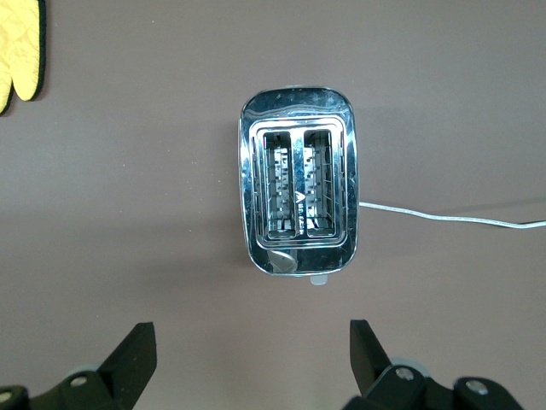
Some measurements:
[request] How much distance lies between pixel (8, 215) and pixel (519, 67), point to point? I need it in m.
[reply] Approx. 0.979 m.
[request] At what distance from the camera does pixel (144, 156) appear? I need it in m.
[reply] Approx. 0.614 m.
[request] the depth at pixel (438, 305)? I need it in m.
[reply] Approx. 0.631 m.
[request] From this vantage point, how far off is pixel (394, 301)? I need it in m.
[reply] Approx. 0.632 m.
[request] Give me the range from the camera to pixel (8, 215). I need it in m.
[reply] Approx. 0.632 m.
[request] Quick check: how far is pixel (438, 305) from pixel (394, 301)? I need it in m.
[reply] Approx. 0.084 m.
